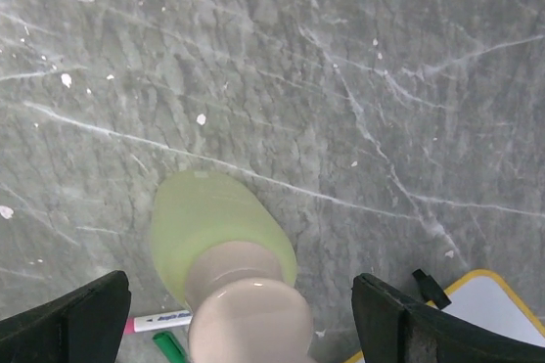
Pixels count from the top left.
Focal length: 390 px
end effector to the yellow-green bottle located at column 204, row 209 axial (cm):
5.3
forward gap from the gripper tips along the gripper's pointing direction to the pale yellow bottle located at column 222, row 254 (cm):
1.5
the yellow-green bottle located at column 204, row 209 horizontal side vs hand:
left
